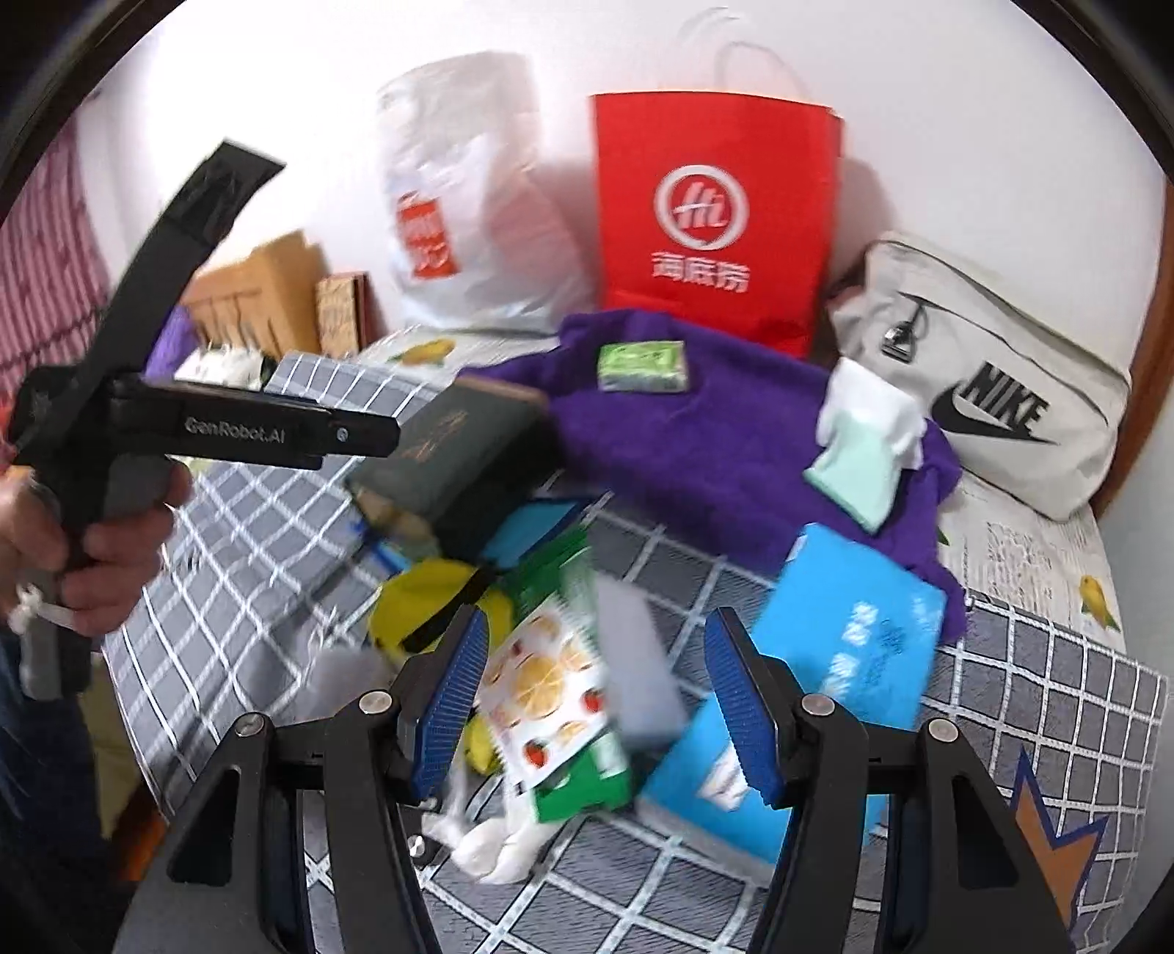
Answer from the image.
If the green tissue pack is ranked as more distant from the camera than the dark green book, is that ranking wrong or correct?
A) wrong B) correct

B) correct

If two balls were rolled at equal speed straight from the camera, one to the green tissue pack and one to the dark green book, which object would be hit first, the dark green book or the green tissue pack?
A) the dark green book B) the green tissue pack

A) the dark green book

